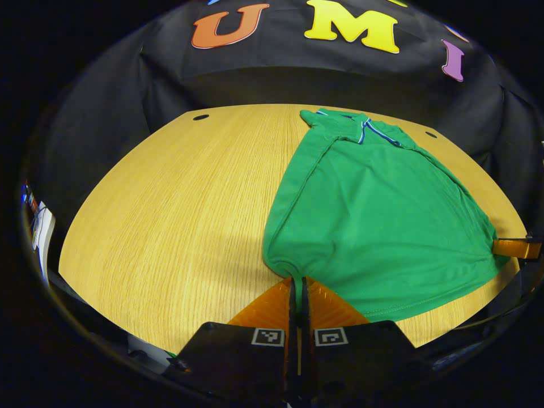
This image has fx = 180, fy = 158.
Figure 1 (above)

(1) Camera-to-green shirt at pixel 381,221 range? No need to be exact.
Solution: About 18 cm
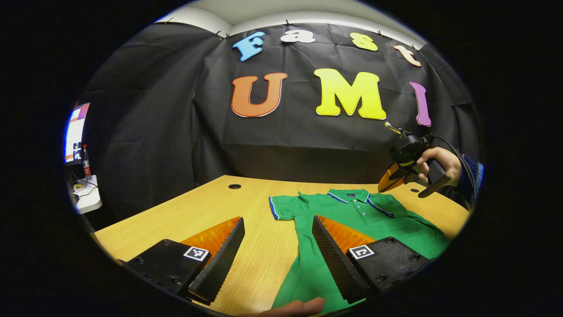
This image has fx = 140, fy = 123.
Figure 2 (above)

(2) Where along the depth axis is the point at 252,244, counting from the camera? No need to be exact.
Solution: About 21 cm
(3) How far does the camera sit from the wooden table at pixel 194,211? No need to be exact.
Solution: About 30 cm
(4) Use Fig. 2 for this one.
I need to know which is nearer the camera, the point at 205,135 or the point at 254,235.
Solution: The point at 254,235
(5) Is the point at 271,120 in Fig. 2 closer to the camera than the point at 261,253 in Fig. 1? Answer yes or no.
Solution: No
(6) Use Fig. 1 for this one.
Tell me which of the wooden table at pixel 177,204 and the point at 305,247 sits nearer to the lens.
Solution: The point at 305,247
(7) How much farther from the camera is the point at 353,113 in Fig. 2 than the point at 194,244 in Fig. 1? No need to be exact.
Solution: 36 cm
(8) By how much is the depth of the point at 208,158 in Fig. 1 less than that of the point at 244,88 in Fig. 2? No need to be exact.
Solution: 34 cm
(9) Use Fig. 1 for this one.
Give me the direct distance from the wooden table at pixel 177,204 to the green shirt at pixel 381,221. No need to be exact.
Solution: About 25 cm
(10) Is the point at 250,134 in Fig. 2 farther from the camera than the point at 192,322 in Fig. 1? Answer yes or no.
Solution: Yes
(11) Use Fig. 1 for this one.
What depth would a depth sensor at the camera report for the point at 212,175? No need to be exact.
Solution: About 26 cm
